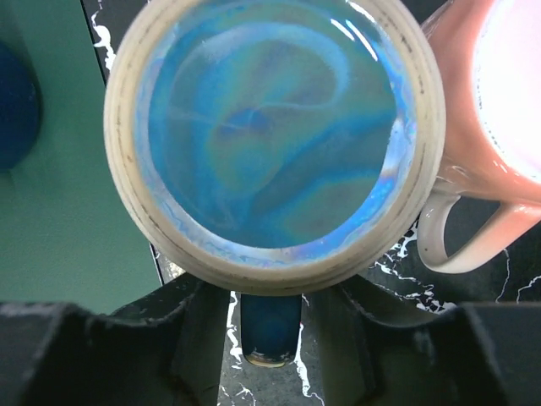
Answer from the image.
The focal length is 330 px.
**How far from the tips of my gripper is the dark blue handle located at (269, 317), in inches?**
2.1 inches

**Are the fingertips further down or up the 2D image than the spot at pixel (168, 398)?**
Up

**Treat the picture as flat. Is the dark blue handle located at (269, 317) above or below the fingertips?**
Below

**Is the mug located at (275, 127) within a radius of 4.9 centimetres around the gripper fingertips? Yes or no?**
No

